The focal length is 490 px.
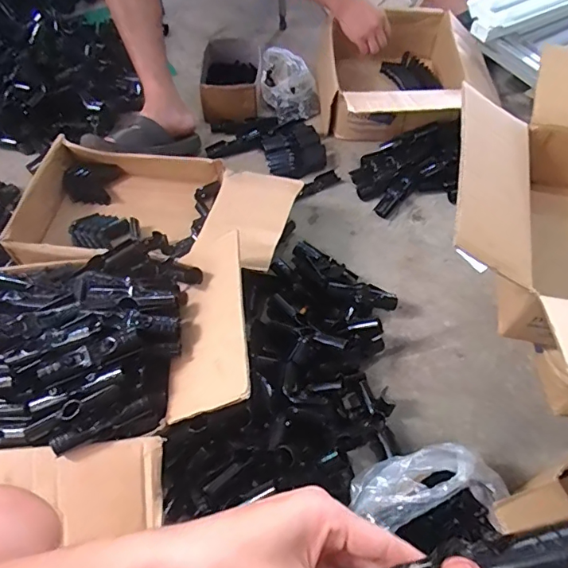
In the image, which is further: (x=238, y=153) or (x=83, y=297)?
(x=238, y=153)

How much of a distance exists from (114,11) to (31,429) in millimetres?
872

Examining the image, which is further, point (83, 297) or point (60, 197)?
point (60, 197)

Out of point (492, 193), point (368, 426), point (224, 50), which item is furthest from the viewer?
point (224, 50)

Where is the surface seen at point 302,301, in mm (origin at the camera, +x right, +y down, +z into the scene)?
(34, 31, 892)

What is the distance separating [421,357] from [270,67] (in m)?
0.849

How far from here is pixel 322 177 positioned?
3.532ft

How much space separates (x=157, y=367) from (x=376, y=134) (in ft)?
2.382

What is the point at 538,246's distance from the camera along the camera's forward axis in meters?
0.807

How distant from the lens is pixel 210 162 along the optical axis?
3.073ft

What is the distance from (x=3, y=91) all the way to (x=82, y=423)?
0.863 m

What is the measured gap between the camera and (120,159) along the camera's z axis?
96.9cm

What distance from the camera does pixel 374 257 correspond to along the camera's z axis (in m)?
0.971

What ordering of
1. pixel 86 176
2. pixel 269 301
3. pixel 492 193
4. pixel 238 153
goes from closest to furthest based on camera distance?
pixel 492 193 < pixel 269 301 < pixel 86 176 < pixel 238 153

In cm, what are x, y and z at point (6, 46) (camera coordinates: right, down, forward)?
(-64.7, -55.4, 114.5)

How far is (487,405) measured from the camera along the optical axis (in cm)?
80.1

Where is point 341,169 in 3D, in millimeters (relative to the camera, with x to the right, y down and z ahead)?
(128, -256, 1092)

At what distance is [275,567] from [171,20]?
4.876 feet

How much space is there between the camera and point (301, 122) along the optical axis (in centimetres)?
114.6

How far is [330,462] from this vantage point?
683mm

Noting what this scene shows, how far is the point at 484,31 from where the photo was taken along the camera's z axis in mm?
1092

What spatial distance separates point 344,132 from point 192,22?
640 mm

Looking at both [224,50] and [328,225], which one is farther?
[224,50]
